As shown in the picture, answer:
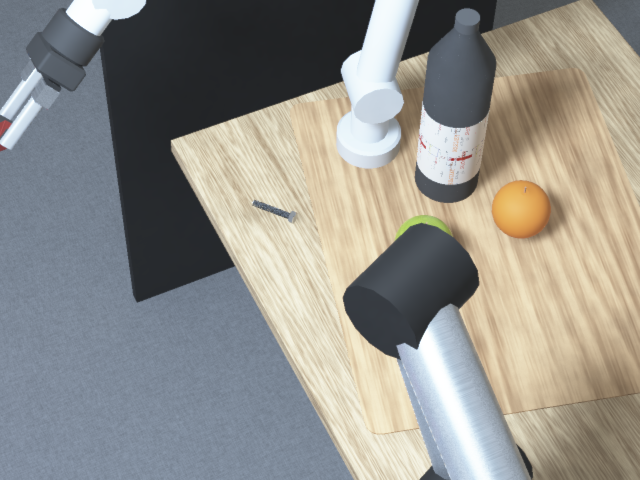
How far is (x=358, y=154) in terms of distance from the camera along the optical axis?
2.099 metres

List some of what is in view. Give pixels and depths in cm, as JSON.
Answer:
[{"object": "bottle", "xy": [455, 111], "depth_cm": 194.1}]

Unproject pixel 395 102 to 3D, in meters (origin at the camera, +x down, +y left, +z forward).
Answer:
(-0.184, -0.101, 2.032)

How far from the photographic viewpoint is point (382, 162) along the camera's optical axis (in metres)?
2.115

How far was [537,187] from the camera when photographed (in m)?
2.023

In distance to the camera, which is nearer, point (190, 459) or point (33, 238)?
point (190, 459)

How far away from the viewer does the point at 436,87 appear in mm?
1926

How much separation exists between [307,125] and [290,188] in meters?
0.117

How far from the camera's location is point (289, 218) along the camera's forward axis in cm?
205.6

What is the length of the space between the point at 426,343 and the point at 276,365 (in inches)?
53.35

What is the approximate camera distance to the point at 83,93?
318.2 cm

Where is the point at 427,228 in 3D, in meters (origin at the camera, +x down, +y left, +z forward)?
(-0.011, -0.105, 1.486)

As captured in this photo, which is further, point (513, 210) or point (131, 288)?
point (131, 288)

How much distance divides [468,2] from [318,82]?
29.7 centimetres

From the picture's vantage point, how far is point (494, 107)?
2198 millimetres

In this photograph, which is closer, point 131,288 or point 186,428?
point 186,428

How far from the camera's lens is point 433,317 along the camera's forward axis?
1451 mm

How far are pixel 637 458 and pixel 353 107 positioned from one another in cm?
58.5
